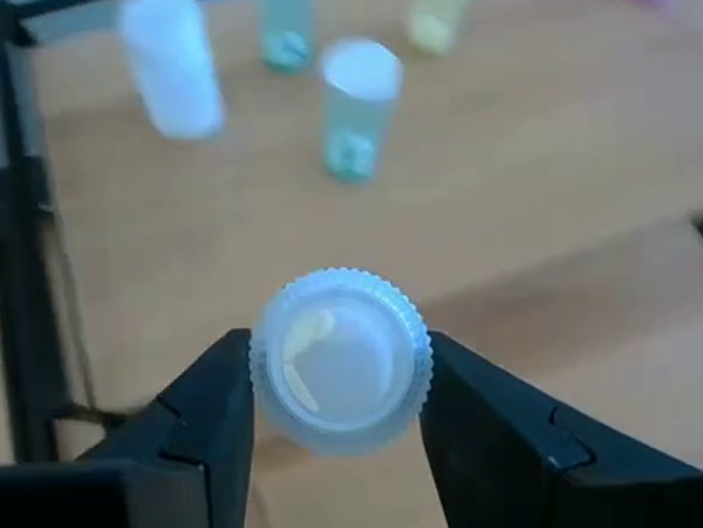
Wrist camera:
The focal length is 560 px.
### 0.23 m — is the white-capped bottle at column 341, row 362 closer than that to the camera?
Yes.

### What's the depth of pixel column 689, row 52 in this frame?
0.299 m.

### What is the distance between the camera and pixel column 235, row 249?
0.239 m.

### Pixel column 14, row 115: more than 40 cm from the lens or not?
No.

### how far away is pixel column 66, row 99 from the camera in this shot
0.264 m.

